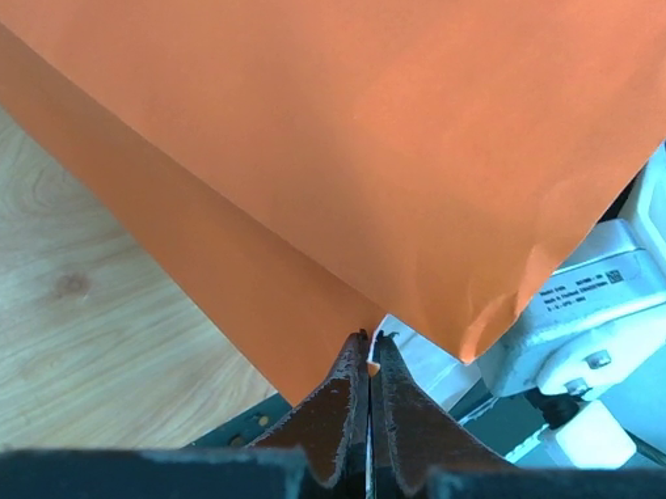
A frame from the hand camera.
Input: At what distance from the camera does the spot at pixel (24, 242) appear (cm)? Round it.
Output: 30 centimetres from the camera.
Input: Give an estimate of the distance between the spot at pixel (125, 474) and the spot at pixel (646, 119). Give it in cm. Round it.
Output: It's about 13 centimetres.
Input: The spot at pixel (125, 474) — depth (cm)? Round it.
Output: Looks like 3 centimetres.
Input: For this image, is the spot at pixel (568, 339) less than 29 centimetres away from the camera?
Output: Yes
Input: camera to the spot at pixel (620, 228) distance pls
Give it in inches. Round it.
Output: The depth is 5 inches.
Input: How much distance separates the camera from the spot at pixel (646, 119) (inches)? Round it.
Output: Around 5 inches.
